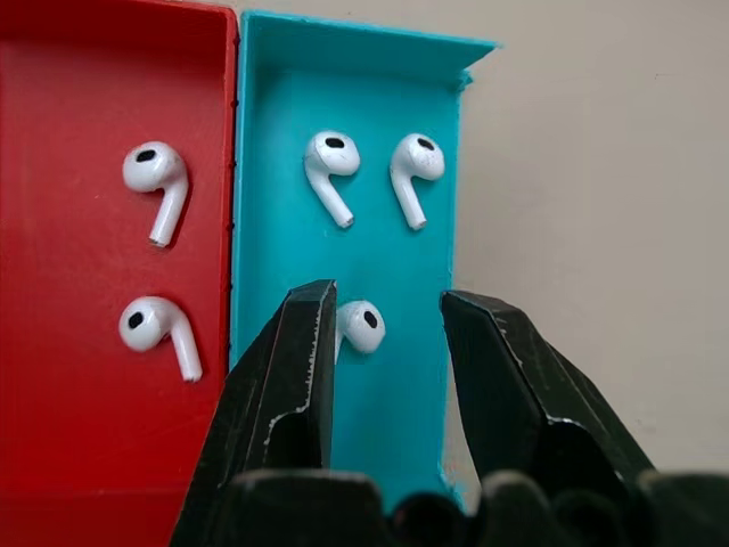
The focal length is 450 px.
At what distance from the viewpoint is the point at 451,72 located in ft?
0.496

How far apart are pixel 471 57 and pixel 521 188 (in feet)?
0.172

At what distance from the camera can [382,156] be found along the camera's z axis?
156mm

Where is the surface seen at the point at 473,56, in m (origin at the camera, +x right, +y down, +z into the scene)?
(0.036, -0.067, 0.140)

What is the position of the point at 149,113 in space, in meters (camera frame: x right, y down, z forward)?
(-0.066, -0.051, 0.143)

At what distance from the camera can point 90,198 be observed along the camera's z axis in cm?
14.0

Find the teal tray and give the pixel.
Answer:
[399, 423]

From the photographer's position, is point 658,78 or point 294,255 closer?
point 294,255

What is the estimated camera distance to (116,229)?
0.142 meters

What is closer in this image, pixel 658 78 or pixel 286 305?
pixel 286 305

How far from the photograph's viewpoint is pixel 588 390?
65 mm

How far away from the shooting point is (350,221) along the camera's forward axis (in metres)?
0.153

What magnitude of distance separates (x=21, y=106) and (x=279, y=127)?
0.078 m

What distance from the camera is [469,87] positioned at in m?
0.165

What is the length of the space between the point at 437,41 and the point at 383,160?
4.1 cm

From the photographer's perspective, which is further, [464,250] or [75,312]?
[464,250]

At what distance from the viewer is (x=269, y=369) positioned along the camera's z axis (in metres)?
0.066

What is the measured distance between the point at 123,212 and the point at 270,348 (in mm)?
98
